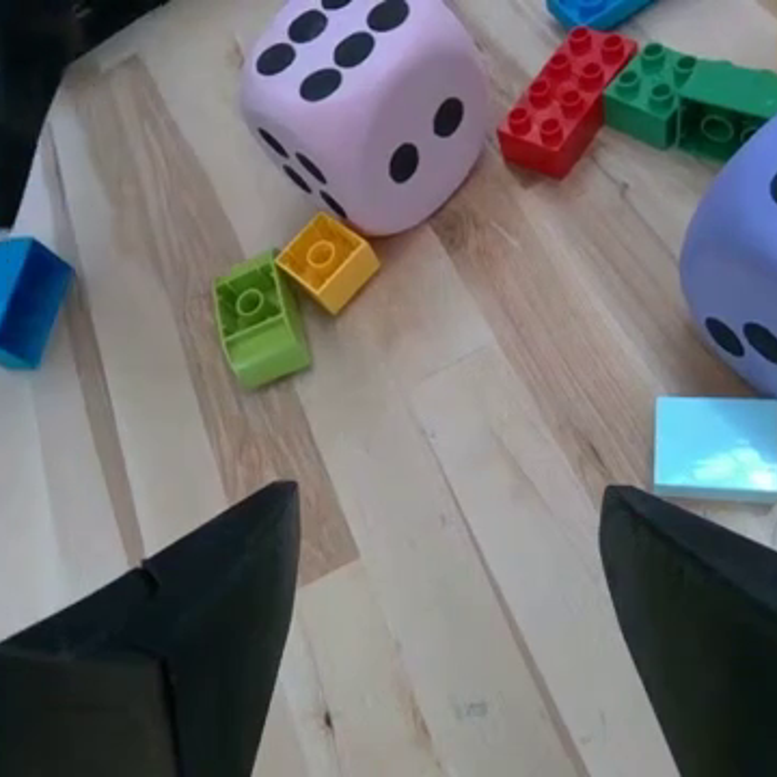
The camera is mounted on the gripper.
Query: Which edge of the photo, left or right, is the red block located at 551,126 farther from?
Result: left
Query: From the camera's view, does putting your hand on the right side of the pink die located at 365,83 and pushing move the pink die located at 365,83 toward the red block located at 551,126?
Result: no
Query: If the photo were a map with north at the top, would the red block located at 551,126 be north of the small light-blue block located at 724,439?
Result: yes
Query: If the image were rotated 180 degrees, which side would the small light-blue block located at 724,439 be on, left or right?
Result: left
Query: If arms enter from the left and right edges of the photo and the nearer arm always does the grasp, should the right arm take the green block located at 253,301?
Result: no
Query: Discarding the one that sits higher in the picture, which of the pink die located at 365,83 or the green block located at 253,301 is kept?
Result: the green block
